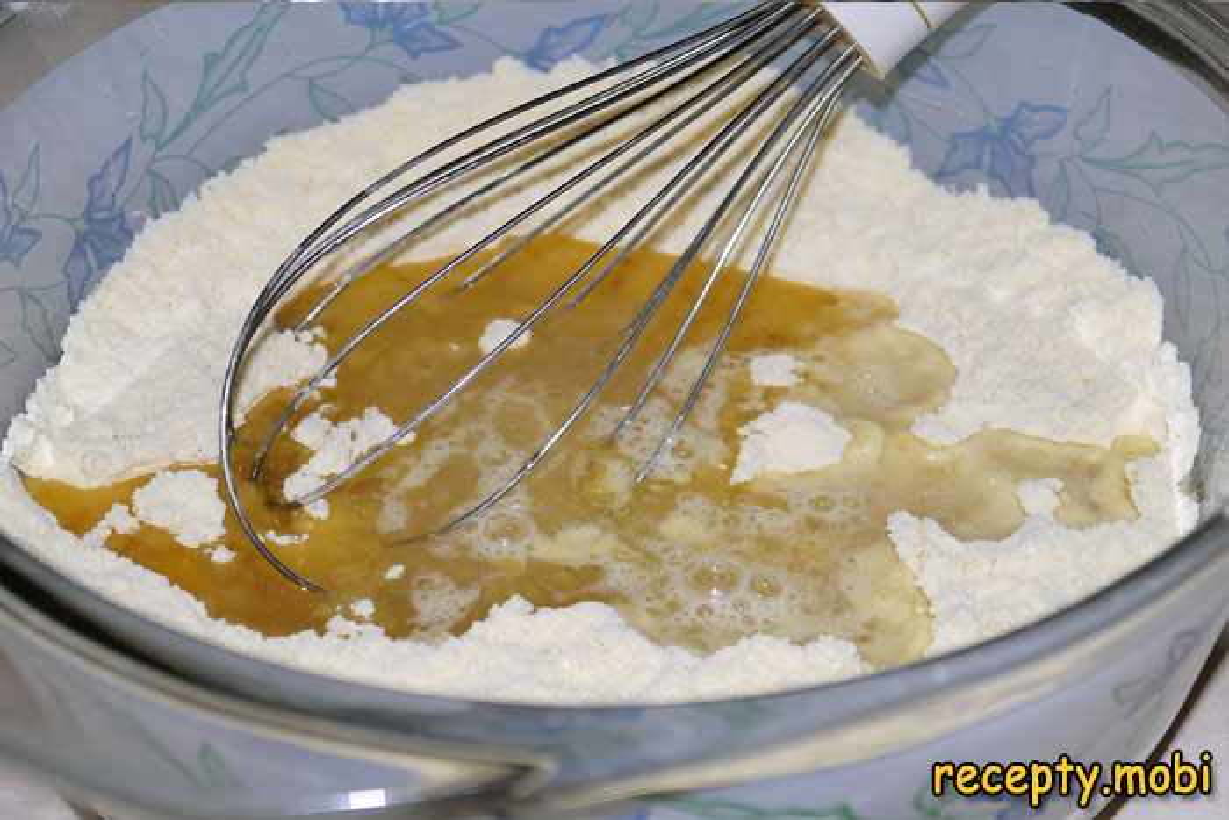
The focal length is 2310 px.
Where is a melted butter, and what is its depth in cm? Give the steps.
Location: (589, 492)
Endpoints: (27, 483), (1150, 448)
Span in pixels = √((1150 - 27)² + (483 - 448)²) = 1124 px
Physical span ≈ 18.0 cm
Distance = focal length · physical span / span in pixels = 2310 · 18.0 / 1124 = 37.0 cm
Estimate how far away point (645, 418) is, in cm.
38.4
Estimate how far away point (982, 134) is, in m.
0.42
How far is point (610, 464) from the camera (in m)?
0.38
